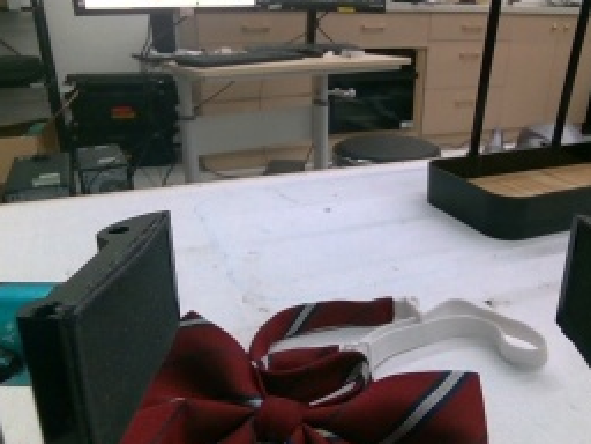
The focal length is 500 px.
Need the farther of the tray near column 569, row 202 and the point at column 375, row 181 from the camera.
=> the point at column 375, row 181
Need the farther of the point at column 5, row 195 and the point at column 338, row 287 from the camera.
=> the point at column 5, row 195
The tray near column 569, row 202 from the point at column 476, row 17, distance? A rough figure will do.
=> 2.9 metres
Given 2 metres, is the point at column 412, row 89 nearer the camera than that?
=> no
How far does the camera sit from the point at column 409, row 84? A rough figure will do.
=> 3.0 metres
Estimate depth: the point at column 527, row 15. A rough figure will do.
=> 2.9 metres
